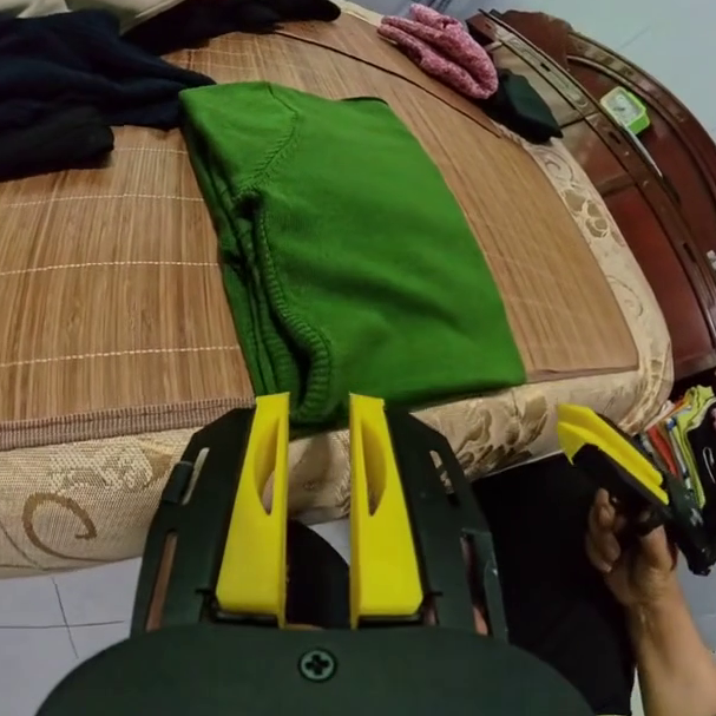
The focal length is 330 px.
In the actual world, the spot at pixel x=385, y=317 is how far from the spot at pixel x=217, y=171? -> Close to 23.1 cm.
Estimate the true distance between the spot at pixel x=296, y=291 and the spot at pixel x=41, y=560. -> The distance is about 33.1 cm.
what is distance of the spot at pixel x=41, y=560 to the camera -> Estimated at 16.4 cm.
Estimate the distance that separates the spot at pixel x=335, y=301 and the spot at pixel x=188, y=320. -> Around 12.8 cm.
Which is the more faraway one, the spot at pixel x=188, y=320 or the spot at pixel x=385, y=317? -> That would be the spot at pixel x=385, y=317.
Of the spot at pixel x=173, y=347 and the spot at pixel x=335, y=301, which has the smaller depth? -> The spot at pixel x=173, y=347 is closer.
